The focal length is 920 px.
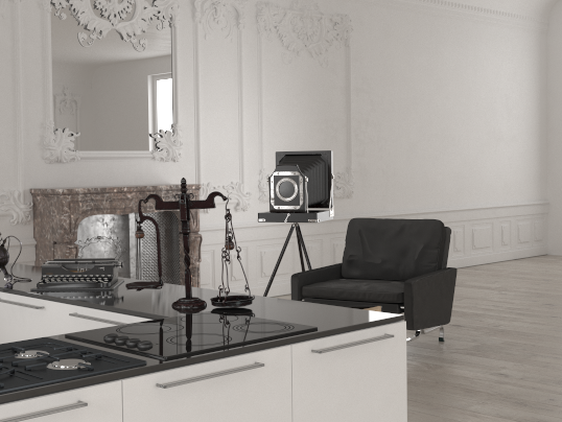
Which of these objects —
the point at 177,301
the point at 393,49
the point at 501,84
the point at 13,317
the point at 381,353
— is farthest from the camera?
the point at 501,84

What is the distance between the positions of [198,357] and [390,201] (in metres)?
8.87

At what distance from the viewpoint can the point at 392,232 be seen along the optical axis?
7.40 m

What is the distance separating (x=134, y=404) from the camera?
239 centimetres

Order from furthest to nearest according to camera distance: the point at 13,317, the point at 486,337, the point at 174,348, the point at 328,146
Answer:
the point at 328,146
the point at 486,337
the point at 13,317
the point at 174,348

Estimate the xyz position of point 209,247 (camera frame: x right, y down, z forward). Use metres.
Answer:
(-0.72, 0.36, 9.18)

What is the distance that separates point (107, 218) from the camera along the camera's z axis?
8427 mm

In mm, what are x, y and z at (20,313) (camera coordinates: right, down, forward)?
(-1127, 445, 3939)

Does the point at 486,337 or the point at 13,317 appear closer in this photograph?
the point at 13,317

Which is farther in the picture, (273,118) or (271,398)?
(273,118)

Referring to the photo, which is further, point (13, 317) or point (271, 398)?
point (13, 317)

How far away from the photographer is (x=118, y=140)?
837 centimetres

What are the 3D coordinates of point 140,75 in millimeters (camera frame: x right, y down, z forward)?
(-1310, -1261, 8527)

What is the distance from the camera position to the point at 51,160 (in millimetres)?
7830

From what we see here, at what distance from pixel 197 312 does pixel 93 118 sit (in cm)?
519

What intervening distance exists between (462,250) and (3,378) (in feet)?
34.7

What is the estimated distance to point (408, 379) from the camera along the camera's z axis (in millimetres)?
6077

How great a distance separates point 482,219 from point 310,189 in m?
5.62

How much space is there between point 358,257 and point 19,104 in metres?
3.08

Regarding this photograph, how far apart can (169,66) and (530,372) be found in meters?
4.43

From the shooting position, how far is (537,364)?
6.53 m

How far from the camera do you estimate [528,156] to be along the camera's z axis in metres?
13.6

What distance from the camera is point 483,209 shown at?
41.7 ft
